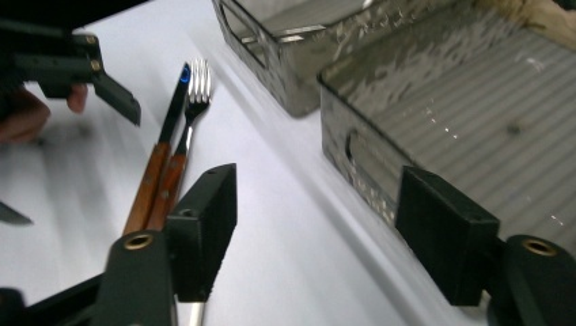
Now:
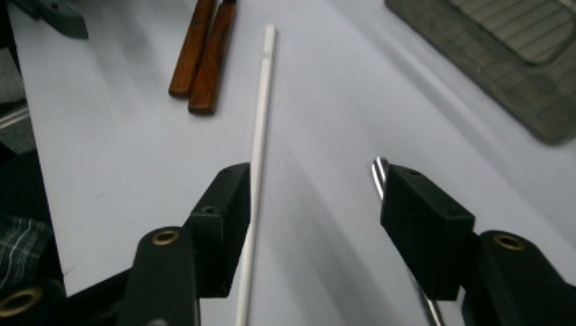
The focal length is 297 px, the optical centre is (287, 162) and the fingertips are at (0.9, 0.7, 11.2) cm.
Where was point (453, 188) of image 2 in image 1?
out of view
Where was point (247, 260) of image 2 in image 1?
out of view
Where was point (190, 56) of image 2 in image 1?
[140, 215]
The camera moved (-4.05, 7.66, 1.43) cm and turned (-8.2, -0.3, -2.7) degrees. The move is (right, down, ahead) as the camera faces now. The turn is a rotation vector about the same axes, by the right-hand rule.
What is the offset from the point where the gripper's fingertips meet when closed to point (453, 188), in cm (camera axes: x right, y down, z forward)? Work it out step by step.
Same point in image 1: out of view, so can't triangulate
Depth ~ 15.6 cm
Right of the camera = (x - centre x) * depth / focal length = (453 - 287) * 15.6 / 297 = 8.7 cm
Down from the camera = (y - centre y) * depth / focal length = (188 - 162) * 15.6 / 297 = 1.4 cm
From the fingertips = (right, down, depth) - fingertips = (8.7, 1.4, 15.6) - (0.9, 0.7, 11.2) = (7.8, 0.7, 4.4) cm
Between the fingers? no
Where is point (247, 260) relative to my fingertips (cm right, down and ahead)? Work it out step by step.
Same point in image 1: out of view, so can't triangulate
Depth ~ 15.1 cm
Right of the camera = (x - centre x) * depth / focal length = (247 - 287) * 15.1 / 297 = -2.0 cm
Down from the camera = (y - centre y) * depth / focal length = (260 - 162) * 15.1 / 297 = 5.0 cm
From the fingertips = (right, down, depth) - fingertips = (-2.0, 5.0, 15.1) - (0.9, 0.7, 11.2) = (-2.9, 4.3, 3.9) cm
Between the fingers? no
